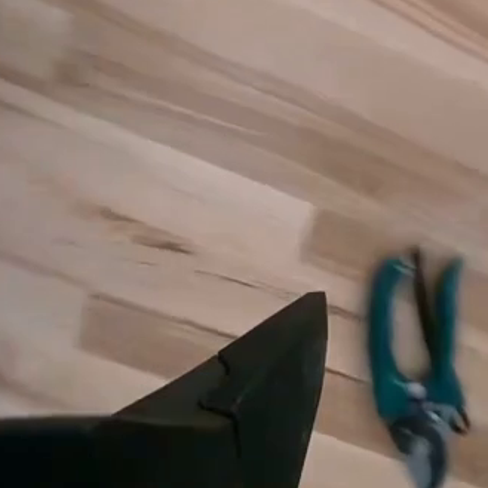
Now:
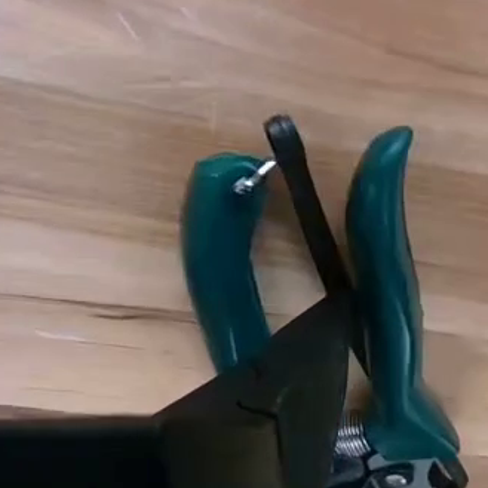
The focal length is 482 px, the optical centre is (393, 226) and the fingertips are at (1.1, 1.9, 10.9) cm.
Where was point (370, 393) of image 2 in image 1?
[433, 366]
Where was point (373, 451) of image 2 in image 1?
[426, 397]
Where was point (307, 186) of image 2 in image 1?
[421, 277]
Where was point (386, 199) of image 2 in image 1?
[453, 281]
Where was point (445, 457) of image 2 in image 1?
[459, 407]
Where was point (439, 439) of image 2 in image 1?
[461, 395]
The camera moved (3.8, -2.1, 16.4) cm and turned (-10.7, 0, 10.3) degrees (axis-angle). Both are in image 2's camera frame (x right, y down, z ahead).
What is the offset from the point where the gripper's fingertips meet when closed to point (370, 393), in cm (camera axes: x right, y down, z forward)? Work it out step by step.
In image 1: (433, 366)
Lens distortion: small
Without the rotation = (433, 366) rotated by (10.7, 0, -10.3) degrees = (447, 264)
Shift in y = 264 - 393 = -129 px
Pixels from centre = 264 - 226 = 38 px
Depth = (focal length * move down - pixels from centre * move ahead) / shift = (482 * (-2.1) - 38 * 16.4) / (-129) = (-1012.2 - 623.2) / (-129) = -1635.4 / (-129) = 12.7 cm
Right of the camera = (x - centre x) * depth / focal length = (370 - 393) * 12.7 / 482 = -0.6 cm
Down from the camera = (y - centre y) * depth / focal length = (393 - 226) * 12.7 / 482 = 4.4 cm
Offset = (right, down, depth) - fingertips = (-0.6, 4.4, 12.7) - (1.1, 1.9, 10.9) = (-1.7, 2.5, 1.8) cm
Between the fingers? no
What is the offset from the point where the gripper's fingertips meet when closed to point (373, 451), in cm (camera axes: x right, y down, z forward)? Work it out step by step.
In image 1: (426, 397)
Lens distortion: small
Without the rotation = (426, 397) rotated by (10.7, 0, -10.3) degrees = (445, 293)
Shift in y = 293 - 451 = -158 px
Pixels from centre = 293 - 226 = 67 px
Depth = (focal length * move down - pixels from centre * move ahead) / shift = (482 * (-2.1) - 67 * 16.4) / (-158) = (-1012.2 - 1098.8) / (-158) = -2111 / (-158) = 13.4 cm
Right of the camera = (x - centre x) * depth / focal length = (373 - 393) * 13.4 / 482 = -0.6 cm
Down from the camera = (y - centre y) * depth / focal length = (451 - 226) * 13.4 / 482 = 6.3 cm
Offset = (right, down, depth) - fingertips = (-0.6, 6.3, 13.4) - (1.1, 1.9, 10.9) = (-1.7, 4.4, 2.5) cm
Between the fingers? no
